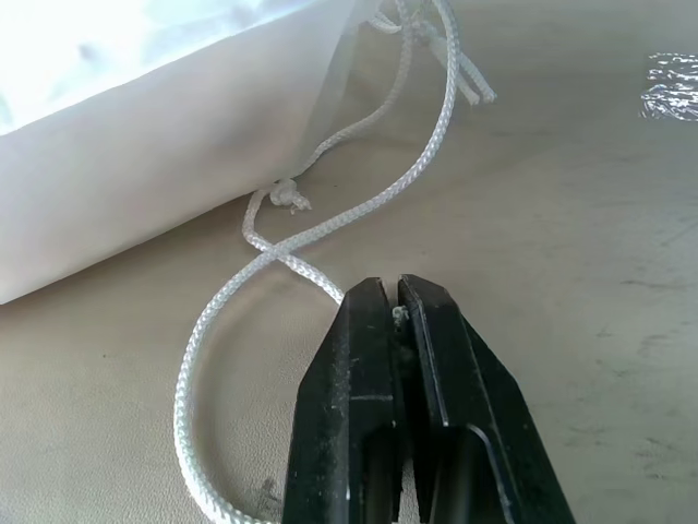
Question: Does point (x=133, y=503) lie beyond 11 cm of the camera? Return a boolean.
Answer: False

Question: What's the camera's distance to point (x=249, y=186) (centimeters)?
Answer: About 11.7 cm.

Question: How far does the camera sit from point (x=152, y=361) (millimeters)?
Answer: About 104 mm.

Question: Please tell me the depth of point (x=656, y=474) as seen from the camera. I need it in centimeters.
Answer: About 7.9 cm.

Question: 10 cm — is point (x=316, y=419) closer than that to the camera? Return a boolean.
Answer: True

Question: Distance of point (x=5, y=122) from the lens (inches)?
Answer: About 3.0 in.

